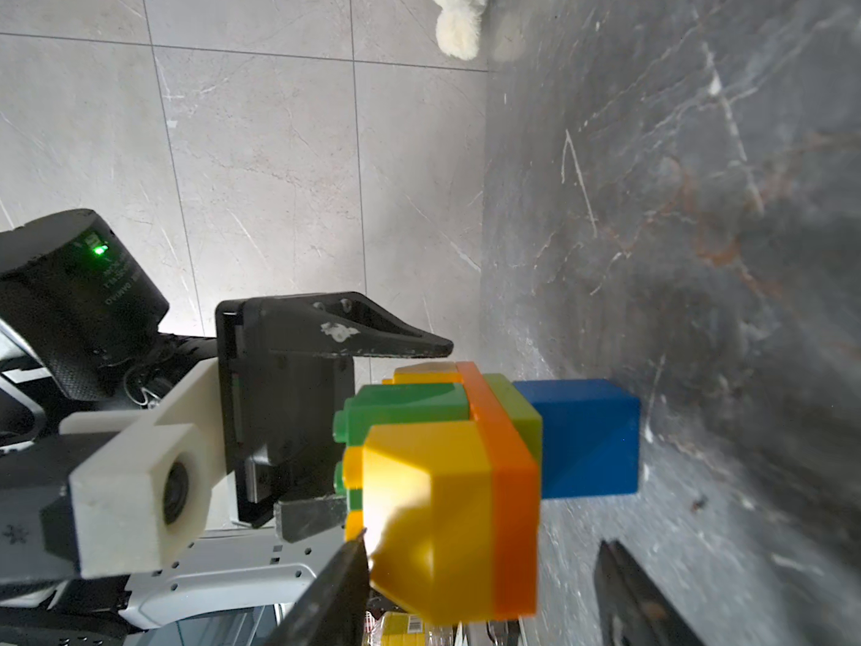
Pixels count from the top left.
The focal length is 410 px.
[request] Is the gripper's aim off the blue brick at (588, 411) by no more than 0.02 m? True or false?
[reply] False
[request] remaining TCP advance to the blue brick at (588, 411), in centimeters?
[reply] 5.2 cm
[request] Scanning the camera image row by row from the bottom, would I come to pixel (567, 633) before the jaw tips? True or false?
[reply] True
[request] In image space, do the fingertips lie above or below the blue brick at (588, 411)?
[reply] Below
